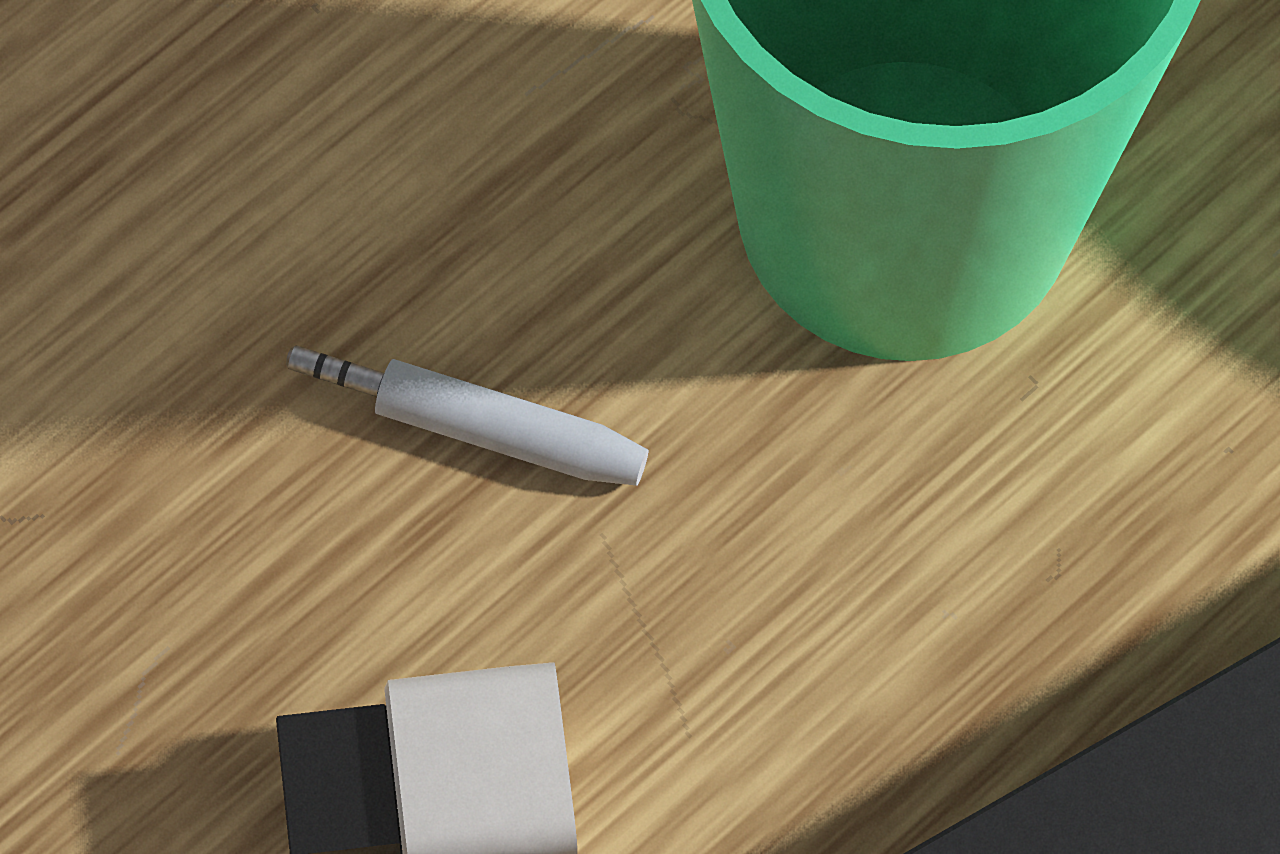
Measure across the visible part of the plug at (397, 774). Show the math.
Real size ≈ 3.7 cm
Edges: (283, 786), (566, 757)
Apparent size = √((566 - 283)² + (786 - 757)²) = 284 px
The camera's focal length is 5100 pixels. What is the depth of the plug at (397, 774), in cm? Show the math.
Depth = focal length × real size / apparent size = 5100 × 3.7 / 284 = 66.4 cm
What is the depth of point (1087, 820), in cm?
65.2
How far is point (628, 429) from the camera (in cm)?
70.2
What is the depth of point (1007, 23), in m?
0.703
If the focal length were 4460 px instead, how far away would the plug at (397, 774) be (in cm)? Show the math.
Depth = focal length × real size / apparent size = 4460 × 3.7 / 284 = 58.1 cm
